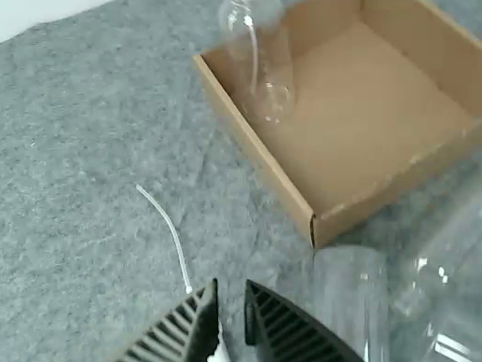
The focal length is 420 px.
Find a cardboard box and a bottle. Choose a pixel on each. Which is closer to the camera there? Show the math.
Cardboard box: at (403, 93), depth ≈ 31.6 cm
Bottle: at (254, 32), depth ≈ 25.4 cm
Depths: 25.4 < 31.6
Answer: bottle
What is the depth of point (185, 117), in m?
0.34
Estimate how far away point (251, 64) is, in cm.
27.5
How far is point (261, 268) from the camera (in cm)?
27.9
